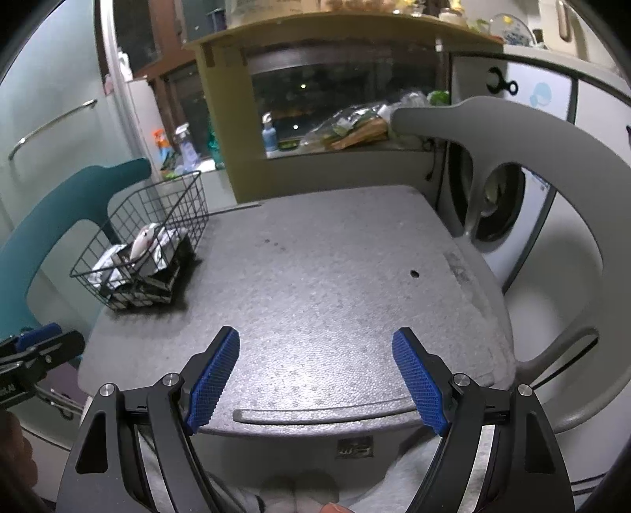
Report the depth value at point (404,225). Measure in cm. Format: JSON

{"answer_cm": 44.3}

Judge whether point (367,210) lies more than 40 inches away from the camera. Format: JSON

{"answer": false}

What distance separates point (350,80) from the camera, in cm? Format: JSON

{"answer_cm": 84.9}

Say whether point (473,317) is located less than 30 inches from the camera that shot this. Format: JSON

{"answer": true}

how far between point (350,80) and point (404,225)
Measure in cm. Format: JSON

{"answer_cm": 86.2}

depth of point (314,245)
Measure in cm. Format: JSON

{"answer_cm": 40.9}

